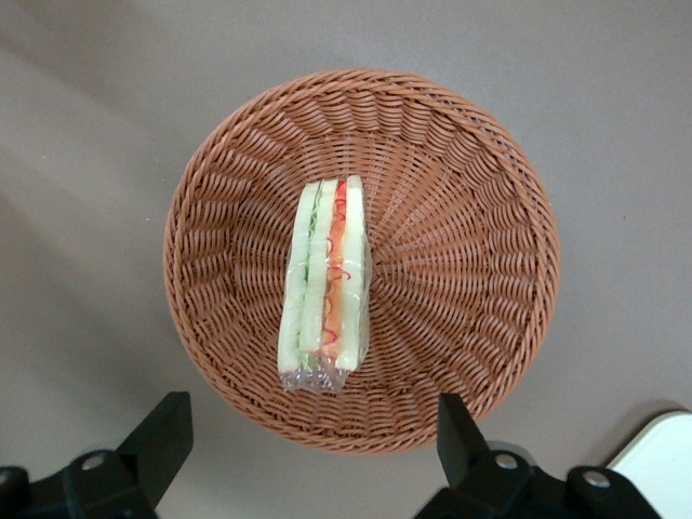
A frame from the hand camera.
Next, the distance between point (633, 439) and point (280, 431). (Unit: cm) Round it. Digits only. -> 31
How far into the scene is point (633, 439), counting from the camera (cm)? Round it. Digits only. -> 38
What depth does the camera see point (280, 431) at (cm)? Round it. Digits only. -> 34
